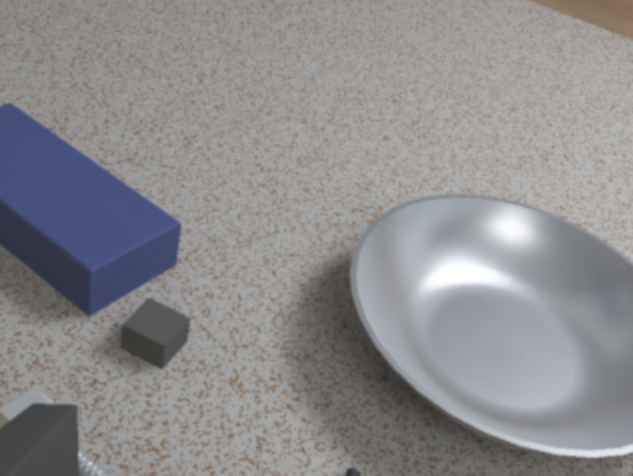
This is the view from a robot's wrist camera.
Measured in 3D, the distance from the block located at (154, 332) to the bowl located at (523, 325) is 19 centimeters.
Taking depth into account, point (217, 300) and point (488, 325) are 14 centimeters apart.
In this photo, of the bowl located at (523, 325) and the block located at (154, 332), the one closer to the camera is the block.
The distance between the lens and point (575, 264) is 43 centimeters.
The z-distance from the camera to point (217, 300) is 39 centimeters.
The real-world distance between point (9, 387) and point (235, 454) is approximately 10 centimeters.
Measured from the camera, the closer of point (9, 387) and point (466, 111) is point (9, 387).
